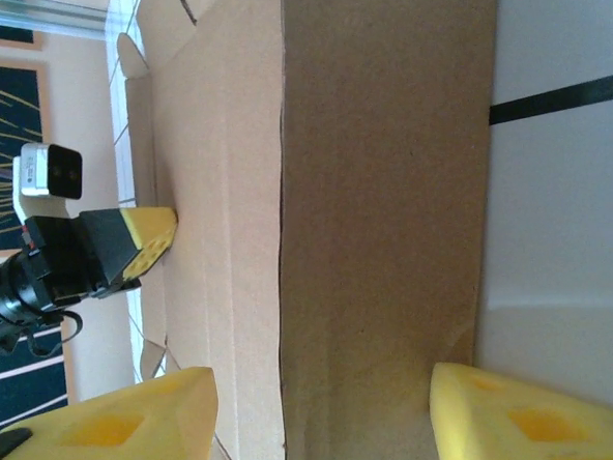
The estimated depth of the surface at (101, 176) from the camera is 757 mm.
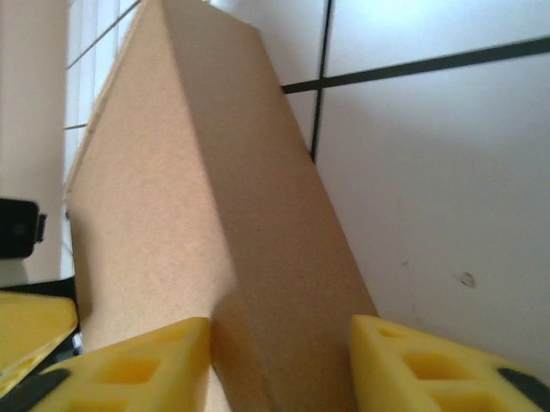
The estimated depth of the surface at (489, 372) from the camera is 61 mm.
